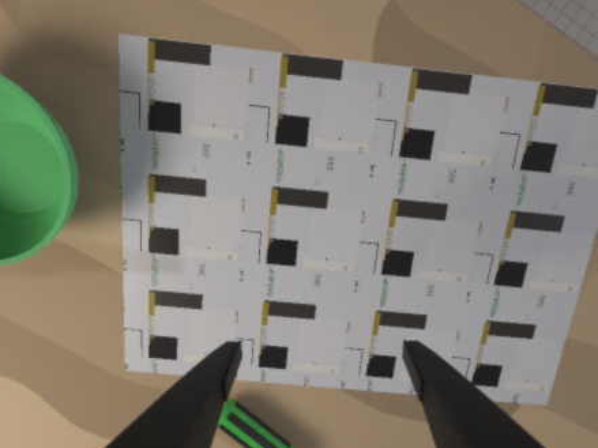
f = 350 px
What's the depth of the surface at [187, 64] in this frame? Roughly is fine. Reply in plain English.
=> It's 203 millimetres away.
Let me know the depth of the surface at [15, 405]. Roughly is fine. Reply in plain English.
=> Its depth is about 248 millimetres.
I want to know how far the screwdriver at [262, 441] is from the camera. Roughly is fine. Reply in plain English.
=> Around 226 millimetres.
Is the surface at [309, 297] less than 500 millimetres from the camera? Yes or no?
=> Yes.
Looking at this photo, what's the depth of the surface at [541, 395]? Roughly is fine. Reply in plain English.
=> That's 232 millimetres.
